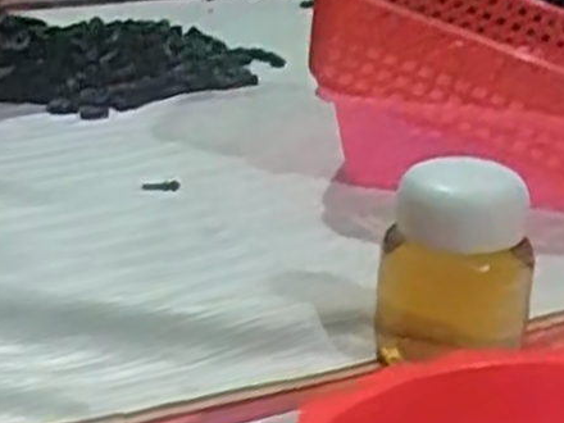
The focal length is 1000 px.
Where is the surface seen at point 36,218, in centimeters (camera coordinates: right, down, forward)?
(-17.4, 0.5, 69.3)

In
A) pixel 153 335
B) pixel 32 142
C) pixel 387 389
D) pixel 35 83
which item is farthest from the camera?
pixel 35 83

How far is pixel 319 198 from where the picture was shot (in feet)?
2.480

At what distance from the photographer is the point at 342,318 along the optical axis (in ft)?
1.824

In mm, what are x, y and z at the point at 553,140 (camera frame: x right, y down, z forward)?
(185, -49, 706)

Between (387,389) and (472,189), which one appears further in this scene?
(472,189)

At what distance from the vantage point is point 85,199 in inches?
28.76

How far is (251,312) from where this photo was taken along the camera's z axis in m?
0.554

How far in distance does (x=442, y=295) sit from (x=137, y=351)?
0.163 metres

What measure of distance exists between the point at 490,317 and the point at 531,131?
21.9cm

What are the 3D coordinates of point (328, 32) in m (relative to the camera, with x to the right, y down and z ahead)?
(0.033, -0.127, 0.710)

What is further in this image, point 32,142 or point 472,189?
point 32,142

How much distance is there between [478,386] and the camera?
40.3 cm

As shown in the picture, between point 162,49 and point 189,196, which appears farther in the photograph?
point 162,49

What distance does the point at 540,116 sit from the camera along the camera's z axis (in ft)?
2.285

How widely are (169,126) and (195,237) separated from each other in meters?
0.242

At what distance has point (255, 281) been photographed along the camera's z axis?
1.963ft

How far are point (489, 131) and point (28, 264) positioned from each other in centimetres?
32.7

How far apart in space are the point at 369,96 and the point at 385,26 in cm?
6.3

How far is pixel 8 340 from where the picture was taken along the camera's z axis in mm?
540

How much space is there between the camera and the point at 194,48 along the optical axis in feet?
3.278

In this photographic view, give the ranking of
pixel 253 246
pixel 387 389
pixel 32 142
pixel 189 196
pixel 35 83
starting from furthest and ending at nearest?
pixel 35 83 > pixel 32 142 > pixel 189 196 > pixel 253 246 > pixel 387 389

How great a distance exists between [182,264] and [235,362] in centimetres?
11.1
